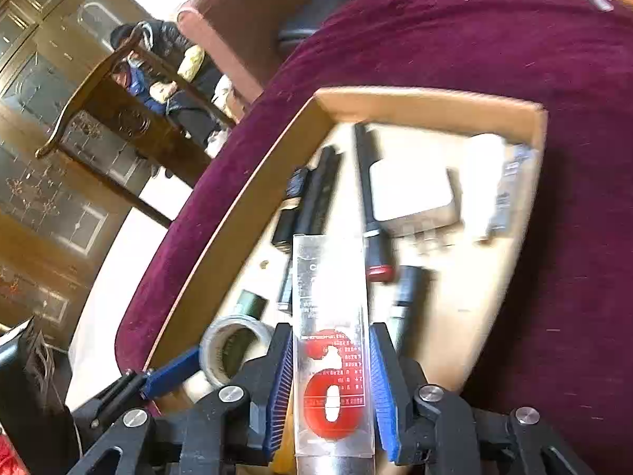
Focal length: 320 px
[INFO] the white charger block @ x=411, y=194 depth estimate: 19 cm.
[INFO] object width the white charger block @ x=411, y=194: 5 cm.
